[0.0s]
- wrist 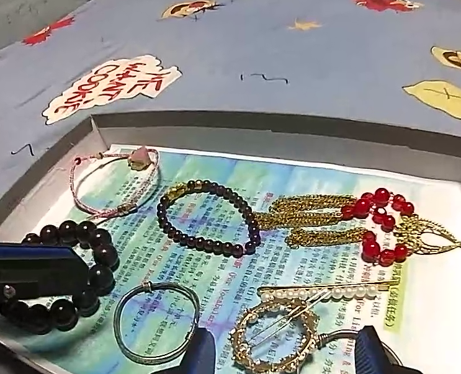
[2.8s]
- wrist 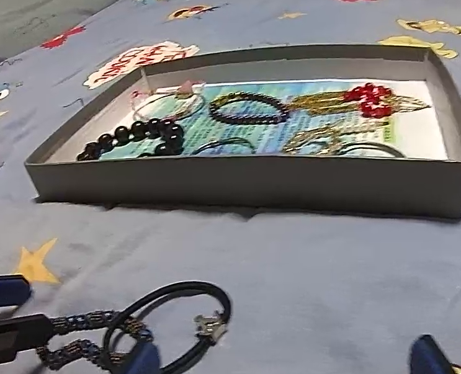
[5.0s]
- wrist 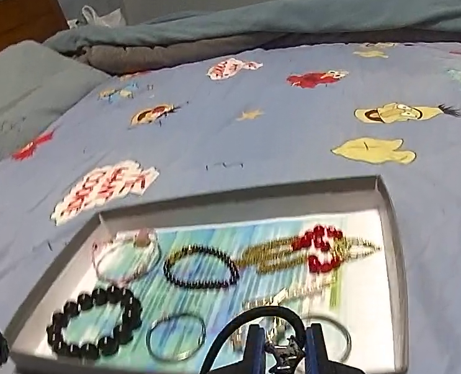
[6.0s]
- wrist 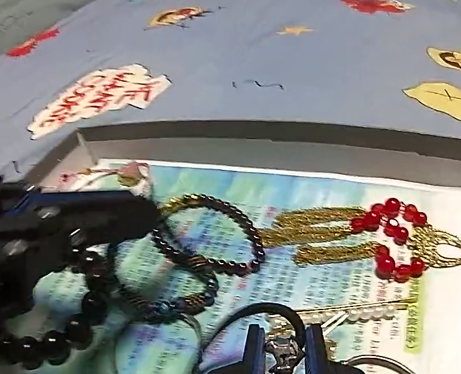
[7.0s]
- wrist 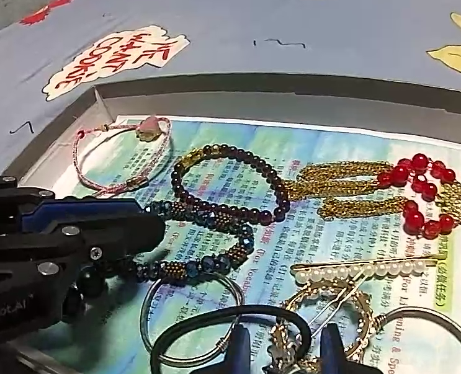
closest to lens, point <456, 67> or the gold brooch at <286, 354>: The gold brooch at <286, 354>.
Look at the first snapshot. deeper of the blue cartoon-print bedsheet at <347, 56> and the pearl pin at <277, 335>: The blue cartoon-print bedsheet.
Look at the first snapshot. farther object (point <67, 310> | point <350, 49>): Point <350, 49>.
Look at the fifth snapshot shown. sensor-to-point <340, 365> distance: 9.2 centimeters.
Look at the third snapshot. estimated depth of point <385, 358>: 18.9 centimeters.
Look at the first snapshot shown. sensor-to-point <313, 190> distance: 23.0 centimeters.
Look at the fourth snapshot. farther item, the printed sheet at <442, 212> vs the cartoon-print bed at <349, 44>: The cartoon-print bed.
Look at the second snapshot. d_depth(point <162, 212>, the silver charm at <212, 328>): 7.4 centimeters.
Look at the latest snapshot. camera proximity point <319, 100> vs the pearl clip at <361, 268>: The pearl clip at <361, 268>.
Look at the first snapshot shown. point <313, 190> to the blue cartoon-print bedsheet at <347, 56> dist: 23.4 centimeters.
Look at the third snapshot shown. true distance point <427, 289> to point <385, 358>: 6.4 centimeters.
